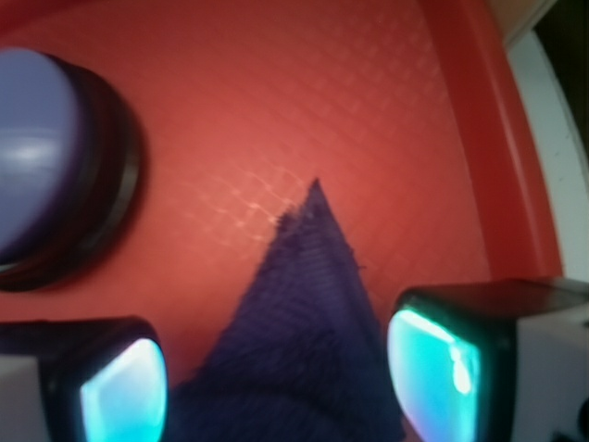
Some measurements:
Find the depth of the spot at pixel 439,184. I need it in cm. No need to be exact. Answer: 11 centimetres or so.
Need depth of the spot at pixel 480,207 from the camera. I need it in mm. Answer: That's 112 millimetres.
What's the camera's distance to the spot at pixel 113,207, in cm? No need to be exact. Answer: The camera is 10 centimetres from the spot at pixel 113,207.
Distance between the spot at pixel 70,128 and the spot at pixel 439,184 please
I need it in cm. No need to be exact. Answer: Roughly 12 centimetres.
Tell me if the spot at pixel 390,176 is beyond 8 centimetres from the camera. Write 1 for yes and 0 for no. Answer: 1
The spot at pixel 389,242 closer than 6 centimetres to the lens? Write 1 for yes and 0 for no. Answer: 0
